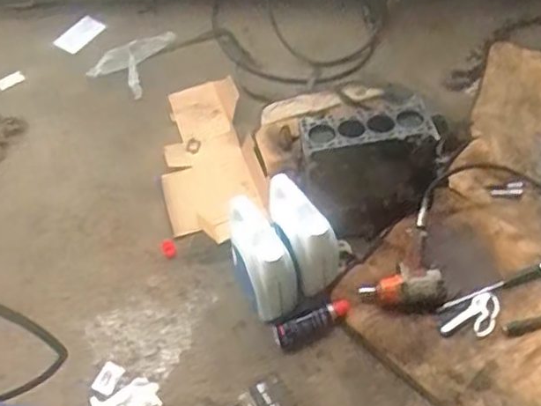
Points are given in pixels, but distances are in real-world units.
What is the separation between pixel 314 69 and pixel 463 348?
2.936ft

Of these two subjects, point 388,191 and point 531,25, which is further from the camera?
point 531,25

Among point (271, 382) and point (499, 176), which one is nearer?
point (271, 382)

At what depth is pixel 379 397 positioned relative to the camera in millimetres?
1437

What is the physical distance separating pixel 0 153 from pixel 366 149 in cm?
119.5

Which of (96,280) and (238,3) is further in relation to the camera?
(238,3)

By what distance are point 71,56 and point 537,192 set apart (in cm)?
141.8

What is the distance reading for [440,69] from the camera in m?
1.881

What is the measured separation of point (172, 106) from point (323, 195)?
1.764 ft

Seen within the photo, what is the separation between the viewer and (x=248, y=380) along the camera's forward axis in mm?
1476

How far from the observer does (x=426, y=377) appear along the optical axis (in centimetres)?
144.6

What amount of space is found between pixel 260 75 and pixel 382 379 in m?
0.894

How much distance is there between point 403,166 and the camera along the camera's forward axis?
5.082 ft

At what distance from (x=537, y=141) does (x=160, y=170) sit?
40.53 inches

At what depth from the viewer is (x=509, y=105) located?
180.8 centimetres

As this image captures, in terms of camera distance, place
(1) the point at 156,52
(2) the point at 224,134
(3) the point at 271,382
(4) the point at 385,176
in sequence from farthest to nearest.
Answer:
(1) the point at 156,52 > (2) the point at 224,134 > (4) the point at 385,176 > (3) the point at 271,382

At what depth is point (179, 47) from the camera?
6.696 feet

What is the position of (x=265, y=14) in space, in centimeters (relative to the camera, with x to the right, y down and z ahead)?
(-1.4, -54.1, 183.1)

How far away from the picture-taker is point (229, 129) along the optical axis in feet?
5.829

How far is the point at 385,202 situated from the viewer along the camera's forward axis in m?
1.593

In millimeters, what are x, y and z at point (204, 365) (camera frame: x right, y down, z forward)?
(-155, 382, 1513)

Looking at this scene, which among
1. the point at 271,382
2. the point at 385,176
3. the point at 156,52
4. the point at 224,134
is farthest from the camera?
the point at 156,52

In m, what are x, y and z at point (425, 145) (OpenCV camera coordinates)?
(0.365, -0.135, 1.516)
